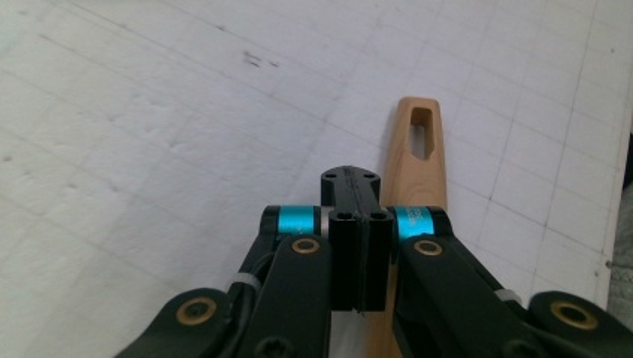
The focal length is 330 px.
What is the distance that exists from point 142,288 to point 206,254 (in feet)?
0.07

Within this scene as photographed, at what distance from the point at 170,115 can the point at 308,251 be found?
0.293 ft

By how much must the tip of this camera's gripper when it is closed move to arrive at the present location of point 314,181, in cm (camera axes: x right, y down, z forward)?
(-1.0, -0.7, 1.0)

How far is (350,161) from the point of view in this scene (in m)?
0.13

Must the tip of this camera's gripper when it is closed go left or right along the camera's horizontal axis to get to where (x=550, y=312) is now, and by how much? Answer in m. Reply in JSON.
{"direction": "right", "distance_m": 0.031}

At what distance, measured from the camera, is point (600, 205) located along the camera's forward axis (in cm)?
13.2

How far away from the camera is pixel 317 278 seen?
60 mm

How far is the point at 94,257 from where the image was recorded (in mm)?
108

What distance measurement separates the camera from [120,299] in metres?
0.10

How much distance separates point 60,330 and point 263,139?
0.296 feet

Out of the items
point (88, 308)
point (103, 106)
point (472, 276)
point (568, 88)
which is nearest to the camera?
point (472, 276)

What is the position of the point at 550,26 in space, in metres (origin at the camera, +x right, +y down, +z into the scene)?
(0.116, -0.076, 0.160)

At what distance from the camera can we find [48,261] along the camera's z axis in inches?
4.17

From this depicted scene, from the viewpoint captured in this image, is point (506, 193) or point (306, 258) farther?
point (506, 193)

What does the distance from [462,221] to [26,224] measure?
15.5cm

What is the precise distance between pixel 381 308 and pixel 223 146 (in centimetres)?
8.2

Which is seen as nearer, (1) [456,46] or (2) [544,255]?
(2) [544,255]

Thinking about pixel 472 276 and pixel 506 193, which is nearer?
pixel 472 276

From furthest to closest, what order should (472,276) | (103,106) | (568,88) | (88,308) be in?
(568,88)
(103,106)
(88,308)
(472,276)

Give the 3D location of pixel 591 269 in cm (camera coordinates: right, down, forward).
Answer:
(10.5, 3.5, 12.3)

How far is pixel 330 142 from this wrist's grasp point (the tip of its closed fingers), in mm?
27

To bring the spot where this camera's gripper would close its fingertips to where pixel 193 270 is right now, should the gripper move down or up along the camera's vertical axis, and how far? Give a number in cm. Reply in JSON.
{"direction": "down", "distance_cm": 2.4}

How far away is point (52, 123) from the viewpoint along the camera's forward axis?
0.12 meters

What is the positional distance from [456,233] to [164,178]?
110 millimetres

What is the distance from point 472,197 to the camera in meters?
0.13

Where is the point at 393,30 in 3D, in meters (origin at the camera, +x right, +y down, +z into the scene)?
(0.036, -0.069, 0.150)

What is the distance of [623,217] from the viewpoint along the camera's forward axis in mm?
138
